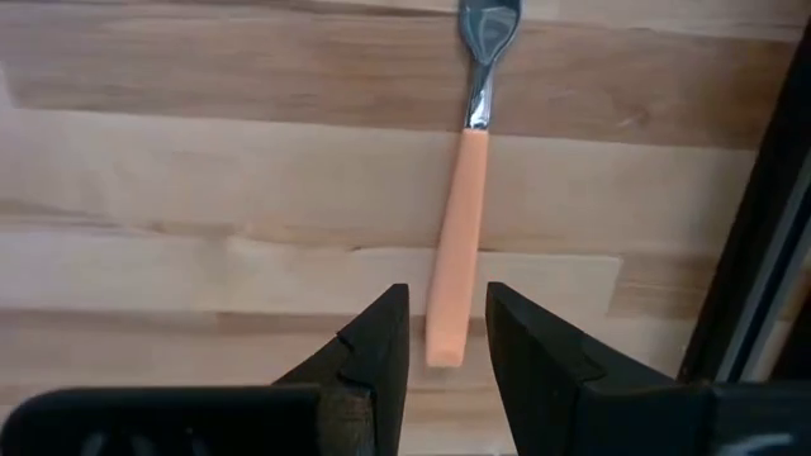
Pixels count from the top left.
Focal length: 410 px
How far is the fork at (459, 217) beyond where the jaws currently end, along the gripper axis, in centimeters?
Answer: approx. 8.2 centimeters
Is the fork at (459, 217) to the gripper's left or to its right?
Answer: right
